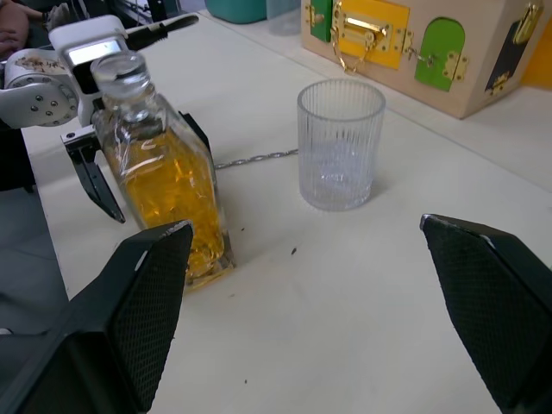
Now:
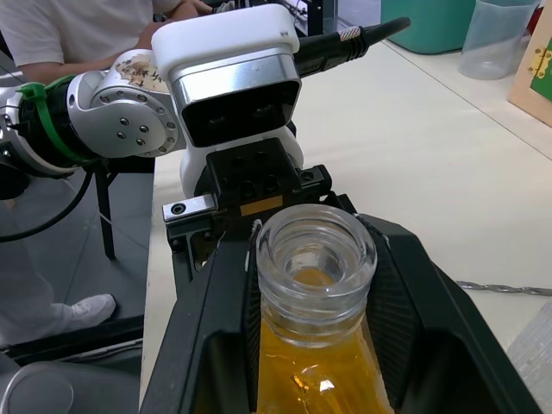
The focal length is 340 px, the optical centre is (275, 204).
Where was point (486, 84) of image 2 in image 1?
[289, 38]
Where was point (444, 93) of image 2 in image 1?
[260, 49]
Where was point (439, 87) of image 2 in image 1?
[256, 46]
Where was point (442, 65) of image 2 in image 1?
[257, 30]
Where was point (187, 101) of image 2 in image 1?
moved
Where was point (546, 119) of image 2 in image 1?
[324, 53]
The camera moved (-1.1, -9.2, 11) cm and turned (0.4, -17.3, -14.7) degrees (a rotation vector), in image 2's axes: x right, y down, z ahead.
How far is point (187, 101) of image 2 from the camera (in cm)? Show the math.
Match in image 1: it moved, so can't triangulate
Depth ≈ 9.9 cm
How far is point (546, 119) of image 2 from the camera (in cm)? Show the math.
Match in image 1: (324, 53)
Lens distortion: too large to triangulate
Depth ≈ 36.1 cm
